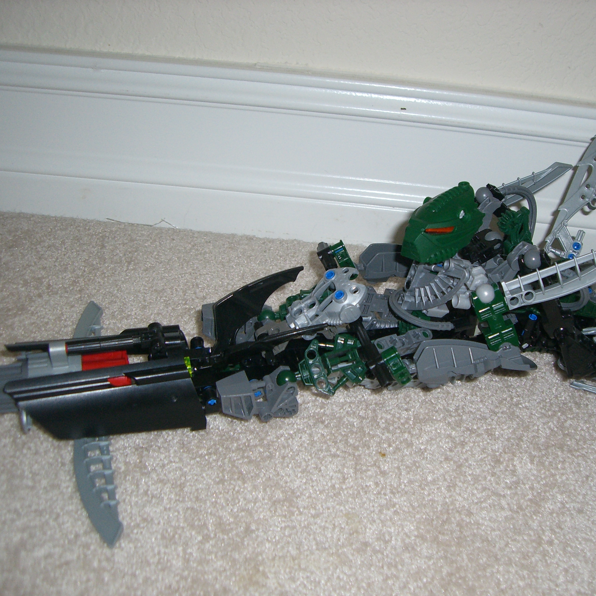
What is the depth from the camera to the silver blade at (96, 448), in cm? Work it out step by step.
Opposite edges: (88, 303), (110, 547)
Real span across the view ≈ 11.9 cm
Span in the image = sqrt((110 - 88)^2 + (547 - 303)^2) = 245 px
Focal length ≈ 870 px
Distance from the camera = focal length * real span / span in the image = 870 * 11.9 / 245 = 42.3 cm
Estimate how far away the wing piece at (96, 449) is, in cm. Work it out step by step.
Opposite edges: (88, 303), (111, 547)
Real span across the view ≈ 11.9 cm
Span in the image = sqrt((111 - 88)^2 + (547 - 303)^2) = 245 px
Distance from the camera = focal length * real span / span in the image = 870 * 11.9 / 245 = 42.3 cm
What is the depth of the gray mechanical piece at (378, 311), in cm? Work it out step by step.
Opposite edges: (369, 287), (369, 330)
Real span across the view ≈ 2.4 cm
Span in the image = 330 - 287 = 43 px
Distance from the camera = focal length * real span / span in the image = 870 * 2.4 / 43 = 48.6 cm
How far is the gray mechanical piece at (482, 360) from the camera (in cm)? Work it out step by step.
Opposite edges: (418, 380), (531, 360)
Real span across the view ≈ 6.1 cm
Span in the image = sqrt((531 - 418)^2 + (380 - 360)^2) = 115 px
Distance from the camera = focal length * real span / span in the image = 870 * 6.1 / 115 = 46.1 cm
